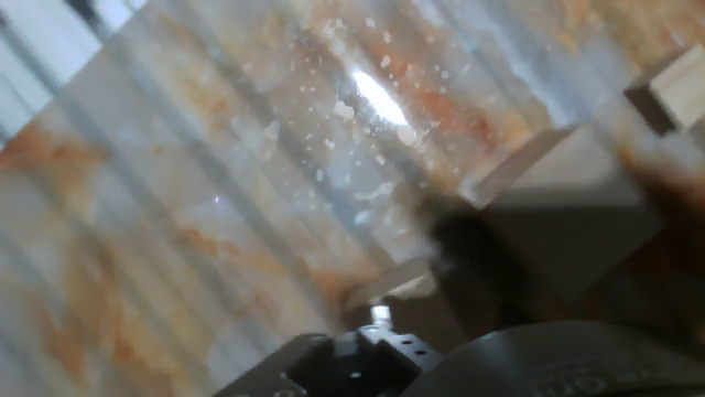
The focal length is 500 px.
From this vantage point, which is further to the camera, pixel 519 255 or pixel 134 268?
pixel 134 268

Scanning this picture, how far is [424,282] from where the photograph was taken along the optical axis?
24.7 cm

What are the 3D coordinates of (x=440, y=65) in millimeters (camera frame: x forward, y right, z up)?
(280, 45, 76)

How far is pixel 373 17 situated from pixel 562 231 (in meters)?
0.15

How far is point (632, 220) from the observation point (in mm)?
221

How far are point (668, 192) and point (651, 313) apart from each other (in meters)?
0.07

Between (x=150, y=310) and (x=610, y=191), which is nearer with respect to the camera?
(x=610, y=191)

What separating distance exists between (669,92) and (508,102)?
77mm

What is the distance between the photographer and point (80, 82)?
29.6 cm

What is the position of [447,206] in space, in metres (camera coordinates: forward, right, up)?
(0.288, 0.051, -0.003)

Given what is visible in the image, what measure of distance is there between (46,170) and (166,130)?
0.08 meters

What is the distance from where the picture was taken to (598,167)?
0.720ft

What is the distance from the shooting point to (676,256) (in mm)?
280

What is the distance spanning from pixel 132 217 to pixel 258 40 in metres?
0.13

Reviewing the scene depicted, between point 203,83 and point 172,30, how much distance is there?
3.5 centimetres

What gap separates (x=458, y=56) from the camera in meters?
0.28

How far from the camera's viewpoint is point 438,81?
0.922ft

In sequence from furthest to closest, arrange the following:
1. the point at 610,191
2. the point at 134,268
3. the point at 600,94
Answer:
the point at 134,268 → the point at 600,94 → the point at 610,191

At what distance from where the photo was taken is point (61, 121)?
0.984 feet

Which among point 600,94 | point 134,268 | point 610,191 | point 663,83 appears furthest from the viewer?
point 134,268

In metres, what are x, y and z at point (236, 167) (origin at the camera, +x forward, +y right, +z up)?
(0.295, -0.073, 0.020)

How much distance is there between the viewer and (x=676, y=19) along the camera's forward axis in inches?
10.61

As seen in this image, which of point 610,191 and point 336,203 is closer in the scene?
point 610,191
